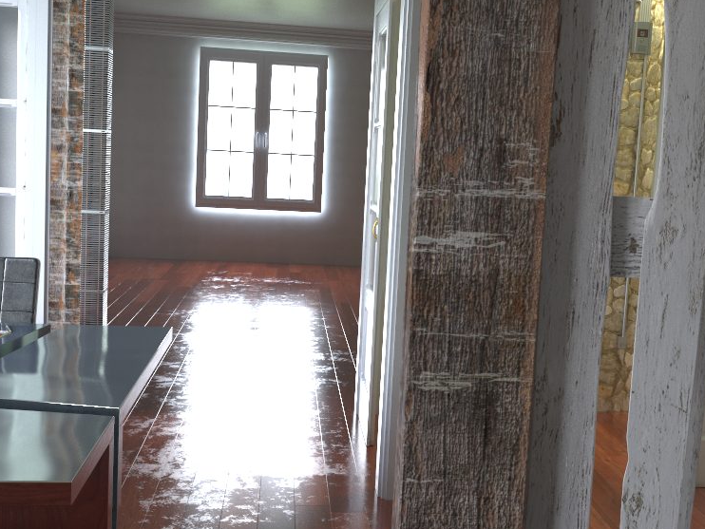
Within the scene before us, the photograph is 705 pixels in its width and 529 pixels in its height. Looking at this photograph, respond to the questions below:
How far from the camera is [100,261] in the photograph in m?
4.25

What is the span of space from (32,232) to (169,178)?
6.57m

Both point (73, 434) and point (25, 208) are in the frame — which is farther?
point (25, 208)

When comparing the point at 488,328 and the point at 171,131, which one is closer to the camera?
the point at 488,328

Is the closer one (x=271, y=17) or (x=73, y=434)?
(x=73, y=434)

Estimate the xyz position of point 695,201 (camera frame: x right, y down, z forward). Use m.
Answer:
(0.50, -0.09, 1.20)

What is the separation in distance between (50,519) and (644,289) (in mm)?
1899

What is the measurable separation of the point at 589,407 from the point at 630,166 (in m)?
3.85

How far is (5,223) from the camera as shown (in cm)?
458

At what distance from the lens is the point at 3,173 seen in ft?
14.9

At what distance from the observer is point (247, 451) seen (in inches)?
161

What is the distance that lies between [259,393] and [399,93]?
234 centimetres

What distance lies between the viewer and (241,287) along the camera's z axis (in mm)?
8883

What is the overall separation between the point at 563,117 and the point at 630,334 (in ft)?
13.2

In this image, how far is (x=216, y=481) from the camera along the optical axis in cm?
371

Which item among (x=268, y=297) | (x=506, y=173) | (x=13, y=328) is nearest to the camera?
(x=506, y=173)

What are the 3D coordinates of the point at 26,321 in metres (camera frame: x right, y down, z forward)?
(-1.39, 0.24, 3.69)

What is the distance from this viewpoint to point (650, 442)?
4.07 ft

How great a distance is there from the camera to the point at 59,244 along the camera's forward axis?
14.0 ft

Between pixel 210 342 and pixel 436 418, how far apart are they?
209 inches

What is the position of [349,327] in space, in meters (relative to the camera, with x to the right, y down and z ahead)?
(-0.02, 0.52, 7.09)

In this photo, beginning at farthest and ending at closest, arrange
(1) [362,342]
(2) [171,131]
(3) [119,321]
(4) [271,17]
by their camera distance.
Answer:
(2) [171,131] > (4) [271,17] > (3) [119,321] > (1) [362,342]

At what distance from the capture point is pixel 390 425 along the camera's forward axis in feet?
11.6
